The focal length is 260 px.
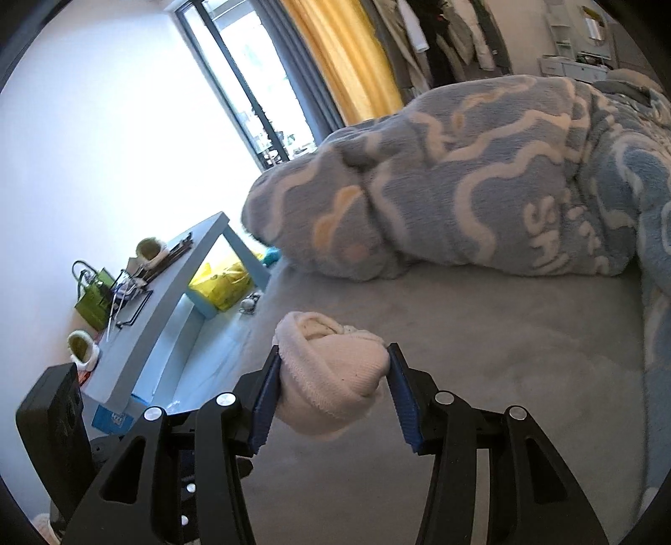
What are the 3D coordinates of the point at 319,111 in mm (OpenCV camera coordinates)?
(-106, -1229, 1549)

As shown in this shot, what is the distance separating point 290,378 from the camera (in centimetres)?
10.1

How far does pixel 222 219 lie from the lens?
0.803m

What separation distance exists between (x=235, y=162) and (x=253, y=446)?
7.127 ft

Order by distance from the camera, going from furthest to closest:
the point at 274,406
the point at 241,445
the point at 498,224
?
the point at 498,224 > the point at 274,406 > the point at 241,445

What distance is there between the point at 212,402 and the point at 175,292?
0.624m

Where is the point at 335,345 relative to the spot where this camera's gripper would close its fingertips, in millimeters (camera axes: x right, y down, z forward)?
(-1, -11, -24)

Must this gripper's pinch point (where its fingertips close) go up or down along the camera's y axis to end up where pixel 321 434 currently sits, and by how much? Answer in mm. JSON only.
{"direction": "down", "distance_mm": 35}

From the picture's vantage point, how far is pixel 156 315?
50.7 centimetres

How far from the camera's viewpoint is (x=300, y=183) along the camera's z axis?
9.73 inches

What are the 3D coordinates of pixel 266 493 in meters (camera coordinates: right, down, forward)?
(-0.057, 0.175, 0.156)

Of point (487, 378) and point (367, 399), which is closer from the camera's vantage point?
point (367, 399)

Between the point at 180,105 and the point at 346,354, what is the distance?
79.34 inches

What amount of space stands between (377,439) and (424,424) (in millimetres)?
126

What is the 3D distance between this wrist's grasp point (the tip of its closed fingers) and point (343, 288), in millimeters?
189

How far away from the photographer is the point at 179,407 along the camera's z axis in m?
0.870

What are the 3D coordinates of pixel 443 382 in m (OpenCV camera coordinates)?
(0.089, 0.081, 0.186)

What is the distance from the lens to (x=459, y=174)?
215 mm

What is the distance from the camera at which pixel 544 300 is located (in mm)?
195

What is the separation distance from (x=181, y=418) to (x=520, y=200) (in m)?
0.280

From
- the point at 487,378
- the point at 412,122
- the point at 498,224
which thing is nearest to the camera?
the point at 487,378

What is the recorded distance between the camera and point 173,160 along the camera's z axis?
3.928ft

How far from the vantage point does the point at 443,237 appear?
0.735 ft

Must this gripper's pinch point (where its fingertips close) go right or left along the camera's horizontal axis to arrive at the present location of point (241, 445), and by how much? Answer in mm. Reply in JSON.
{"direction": "left", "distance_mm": 29}

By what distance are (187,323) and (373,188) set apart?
3.977 ft

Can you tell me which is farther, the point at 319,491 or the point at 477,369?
the point at 477,369

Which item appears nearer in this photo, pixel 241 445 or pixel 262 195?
pixel 241 445
